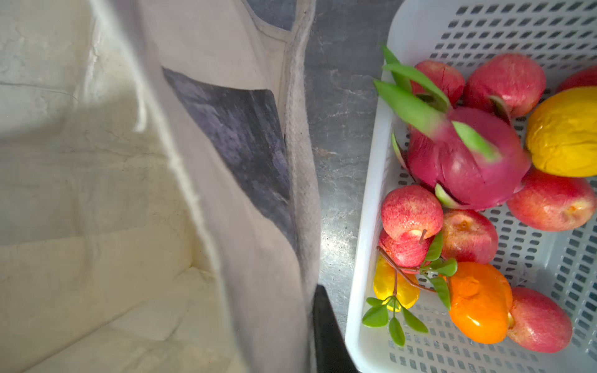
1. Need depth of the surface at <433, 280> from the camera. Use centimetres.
21.8
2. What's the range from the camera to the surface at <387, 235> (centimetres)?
24.7
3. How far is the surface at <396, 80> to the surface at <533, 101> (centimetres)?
13.6
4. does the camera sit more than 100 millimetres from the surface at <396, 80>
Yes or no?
yes
